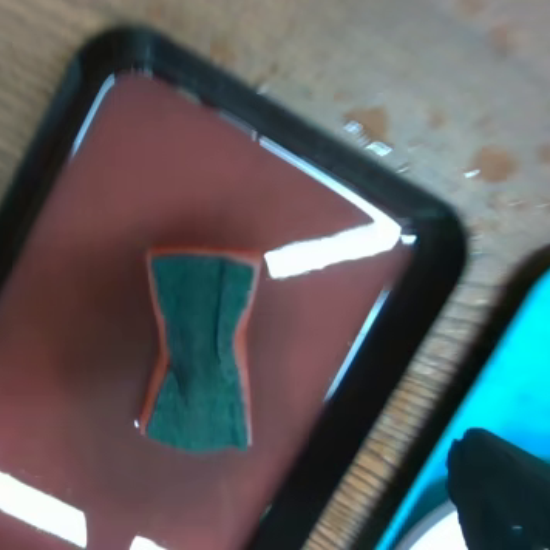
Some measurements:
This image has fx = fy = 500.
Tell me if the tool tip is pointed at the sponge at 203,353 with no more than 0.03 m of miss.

No.

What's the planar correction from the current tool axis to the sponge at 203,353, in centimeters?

left: 0.3, then down: 5.8

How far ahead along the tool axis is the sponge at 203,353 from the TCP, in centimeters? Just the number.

11.5

